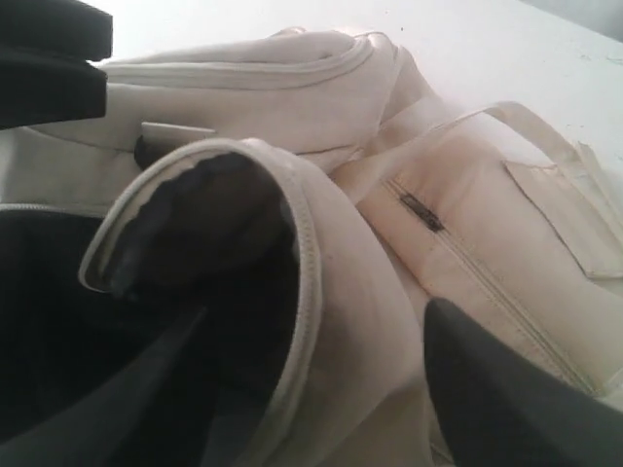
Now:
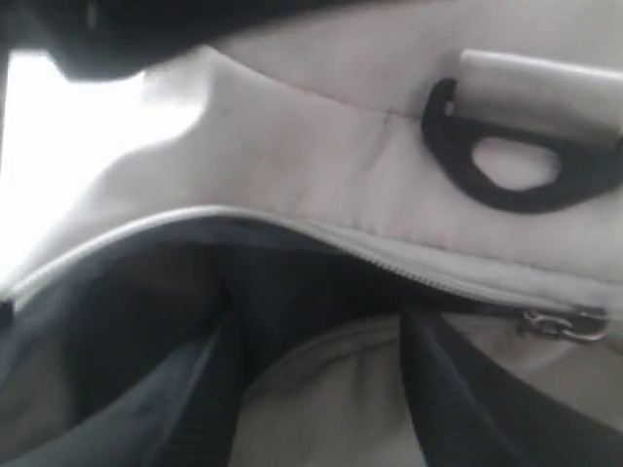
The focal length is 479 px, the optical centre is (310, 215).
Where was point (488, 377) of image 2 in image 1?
on the gripper
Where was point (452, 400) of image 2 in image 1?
on the gripper
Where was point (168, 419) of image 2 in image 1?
on the gripper
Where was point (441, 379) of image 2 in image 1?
on the gripper
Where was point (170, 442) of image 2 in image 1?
on the gripper
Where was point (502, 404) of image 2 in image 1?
on the gripper
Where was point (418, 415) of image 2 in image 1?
on the gripper
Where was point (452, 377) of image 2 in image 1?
on the gripper
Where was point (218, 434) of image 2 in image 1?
on the gripper
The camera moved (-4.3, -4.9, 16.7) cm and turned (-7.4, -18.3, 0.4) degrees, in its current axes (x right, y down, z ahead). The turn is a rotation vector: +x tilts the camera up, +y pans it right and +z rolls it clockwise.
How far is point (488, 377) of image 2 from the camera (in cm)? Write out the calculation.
Match in image 1: it moves with the camera, so can't triangulate
Depth by eye ≈ 8.1 cm
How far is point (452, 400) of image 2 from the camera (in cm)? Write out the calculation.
Match in image 1: it moves with the camera, so can't triangulate
Depth by eye ≈ 8.0 cm
